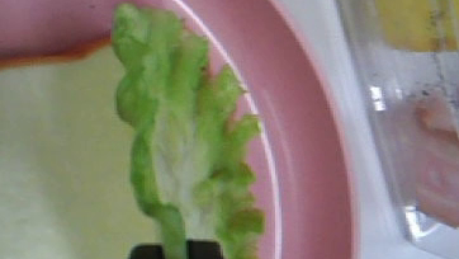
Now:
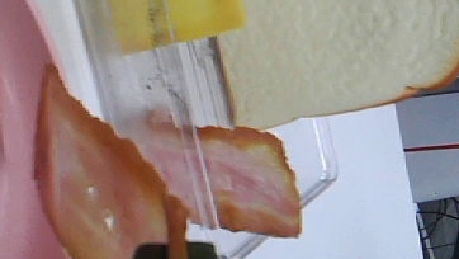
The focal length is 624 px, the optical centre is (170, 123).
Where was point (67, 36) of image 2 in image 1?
[328, 34]
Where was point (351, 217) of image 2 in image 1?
out of view
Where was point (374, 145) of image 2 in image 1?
out of view
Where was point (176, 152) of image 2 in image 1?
out of view
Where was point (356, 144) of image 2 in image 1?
out of view
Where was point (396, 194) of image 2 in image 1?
out of view
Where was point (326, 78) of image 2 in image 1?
out of view
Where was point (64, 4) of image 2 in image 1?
out of view
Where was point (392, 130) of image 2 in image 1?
out of view
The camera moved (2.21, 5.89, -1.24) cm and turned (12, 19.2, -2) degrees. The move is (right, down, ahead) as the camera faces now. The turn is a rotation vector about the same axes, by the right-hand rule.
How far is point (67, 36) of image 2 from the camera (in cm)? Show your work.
In image 1: (328, 34)
Lens distortion: small
Without the rotation = (328, 34) rotated by (-12, -19.2, 2) degrees = (115, 169)
Disparity in y = 169 - 36 = 133 px
Pixels from centre = 169 - 123 = 46 px
Depth = (focal length × move down - pixels from centre × move ahead) / disparity = (624 × 5.89 - 46 × (-1.24)) / 133 = (3675.36 - (-57.04)) / 133 = 3732.4 / 133 = 28.1 cm
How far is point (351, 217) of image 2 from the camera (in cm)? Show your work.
In image 1: out of view, so can't triangulate
Depth ≈ 51.3 cm
